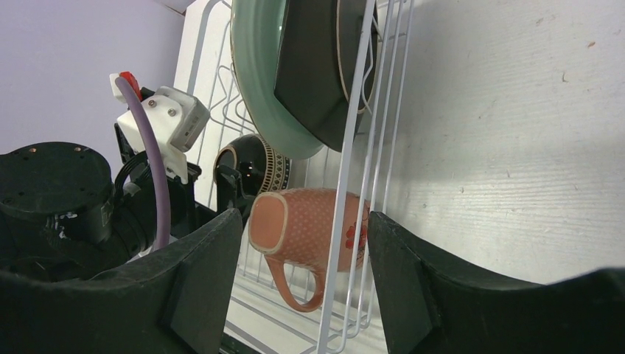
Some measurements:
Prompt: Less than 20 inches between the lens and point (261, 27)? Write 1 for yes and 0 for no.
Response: 1

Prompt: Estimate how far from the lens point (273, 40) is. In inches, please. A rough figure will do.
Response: 9

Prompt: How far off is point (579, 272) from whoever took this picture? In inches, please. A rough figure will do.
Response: 9

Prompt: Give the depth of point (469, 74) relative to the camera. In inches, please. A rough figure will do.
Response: 12

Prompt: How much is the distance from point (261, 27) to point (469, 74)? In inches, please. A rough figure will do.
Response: 8

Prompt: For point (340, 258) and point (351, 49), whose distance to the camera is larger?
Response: point (340, 258)

